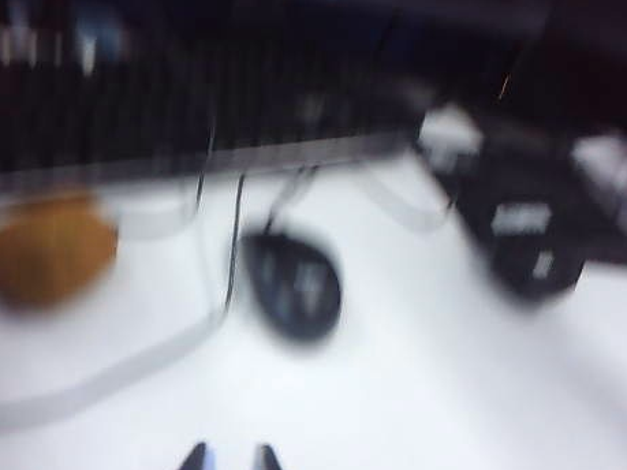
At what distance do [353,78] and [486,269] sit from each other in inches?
9.72

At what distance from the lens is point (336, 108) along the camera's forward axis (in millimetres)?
590

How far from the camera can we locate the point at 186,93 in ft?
1.640

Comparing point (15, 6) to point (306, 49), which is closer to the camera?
point (15, 6)

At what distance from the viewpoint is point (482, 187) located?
0.660 meters

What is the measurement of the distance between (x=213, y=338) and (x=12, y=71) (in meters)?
0.246

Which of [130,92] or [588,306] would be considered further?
[588,306]

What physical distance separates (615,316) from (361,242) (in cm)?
23.6

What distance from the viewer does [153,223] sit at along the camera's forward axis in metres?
0.424

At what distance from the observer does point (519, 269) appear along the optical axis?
497 mm

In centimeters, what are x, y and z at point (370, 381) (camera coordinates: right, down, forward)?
(3.5, 8.9, 38.3)

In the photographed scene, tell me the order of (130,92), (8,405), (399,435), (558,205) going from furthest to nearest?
(558,205), (130,92), (399,435), (8,405)

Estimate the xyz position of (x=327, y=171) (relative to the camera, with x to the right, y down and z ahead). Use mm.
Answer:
(13, -59, 572)

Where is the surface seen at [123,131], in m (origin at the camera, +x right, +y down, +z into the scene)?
(-0.135, -0.073, 0.434)

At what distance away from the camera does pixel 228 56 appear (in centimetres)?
57.1

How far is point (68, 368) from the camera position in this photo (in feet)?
1.033

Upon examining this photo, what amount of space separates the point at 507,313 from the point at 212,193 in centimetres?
24.9

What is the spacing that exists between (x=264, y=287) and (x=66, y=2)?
35.2 cm

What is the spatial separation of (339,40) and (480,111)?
0.764 ft

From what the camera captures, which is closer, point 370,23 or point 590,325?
point 590,325

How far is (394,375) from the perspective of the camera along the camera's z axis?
0.395 meters

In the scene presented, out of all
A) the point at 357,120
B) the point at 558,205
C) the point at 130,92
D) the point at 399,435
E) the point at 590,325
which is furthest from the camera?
the point at 558,205

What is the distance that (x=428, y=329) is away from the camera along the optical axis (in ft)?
1.449
